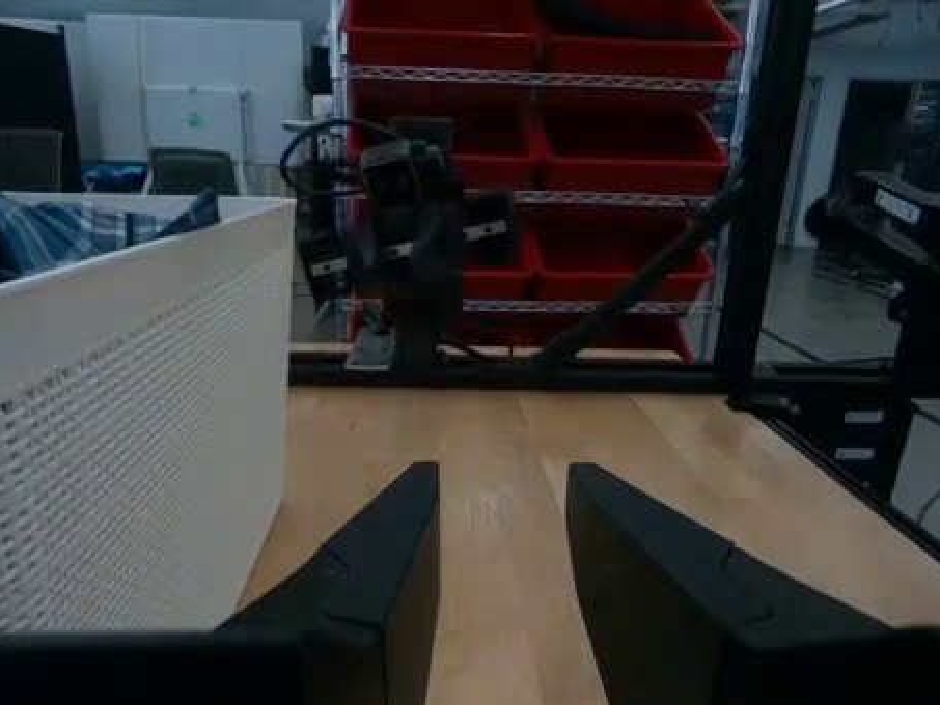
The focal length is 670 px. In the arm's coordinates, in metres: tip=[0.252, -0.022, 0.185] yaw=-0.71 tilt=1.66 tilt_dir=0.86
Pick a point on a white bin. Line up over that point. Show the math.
White bin: at (34, 421)
Where the gripper would land: below the picture
Gap right in the picture ≈ -0.111 m
Gap up in the picture ≈ 0.052 m
Picture right, in the arm's axes = (cos(yaw), sin(yaw)) = (cos(-0.71), sin(-0.71)) = (0.758, -0.652)
Picture up, in the arm's axes = (-sin(yaw), cos(yaw)) = (0.652, 0.758)
Move = gap right * picture right + gap up * picture up = -0.111 * (0.758, -0.652) + 0.052 * (0.652, 0.758) = (-0.050, 0.112) m
New position = tip + move = (0.252, -0.022) + (-0.050, 0.112) = (0.202, 0.090) m
Distance to move = sqrt((-0.050)^2 + 0.112^2) = 0.123 m
Lined up to begin with (within 0.02 m)? 0.123 >= 0.02, so no
